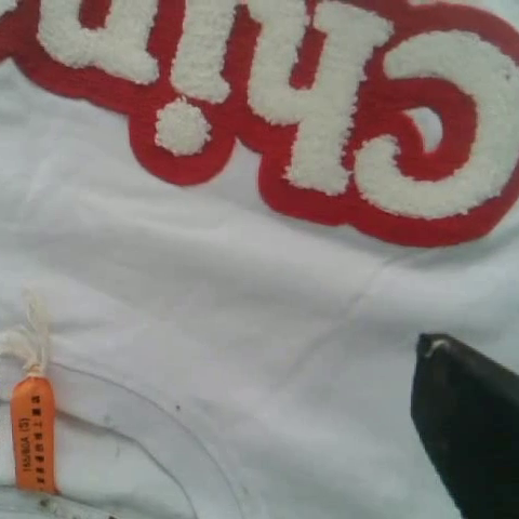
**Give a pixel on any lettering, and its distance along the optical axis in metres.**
(308, 97), 0.189 m

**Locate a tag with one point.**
(35, 433)

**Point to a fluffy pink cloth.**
No fluffy pink cloth in view, so I can't say.

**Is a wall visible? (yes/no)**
no

